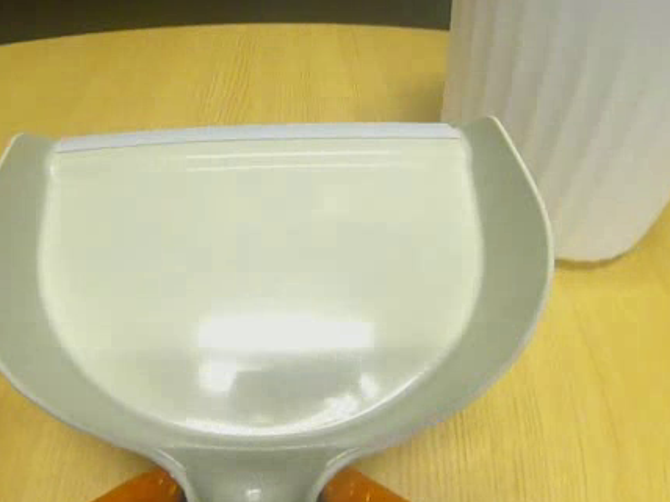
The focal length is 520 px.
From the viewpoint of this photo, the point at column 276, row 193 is 180 mm away.
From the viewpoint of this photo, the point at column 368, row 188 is 184 mm away.
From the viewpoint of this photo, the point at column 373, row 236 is 179 mm away.
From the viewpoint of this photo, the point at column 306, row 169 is 183 mm away.
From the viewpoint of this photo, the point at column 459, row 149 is 193 mm away.
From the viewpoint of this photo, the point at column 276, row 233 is 176 mm away.
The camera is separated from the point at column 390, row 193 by 185 mm.
